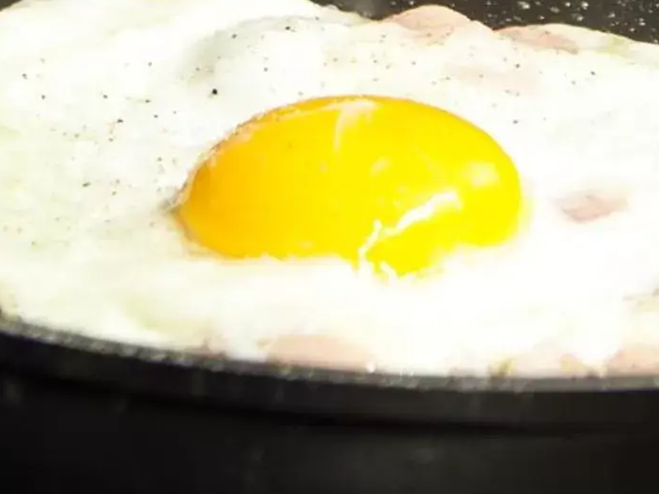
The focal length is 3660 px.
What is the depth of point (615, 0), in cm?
49.8
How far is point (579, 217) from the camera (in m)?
0.430
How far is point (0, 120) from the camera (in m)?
0.450
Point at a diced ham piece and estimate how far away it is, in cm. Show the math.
Position in the image: (318, 352)
Edges: (267, 344), (374, 361)
Size in pixels = sqrt((374 - 267)**2 + (361 - 344)**2) = 108 px
Real size ~ 1.2 cm
Depth = focal length * real size / size in pixels = 3660 * 1.2 / 108 = 40.7 cm
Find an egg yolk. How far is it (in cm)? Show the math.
Position in the image: (353, 185)
Edges: (186, 189), (520, 181)
Size in pixels = sqrt((520 - 186)**2 + (189 - 181)**2) = 334 px
Real size ~ 3.8 cm
Depth = focal length * real size / size in pixels = 3660 * 3.8 / 334 = 41.6 cm
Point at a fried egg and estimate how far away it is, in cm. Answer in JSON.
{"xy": [366, 185], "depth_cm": 41.8}
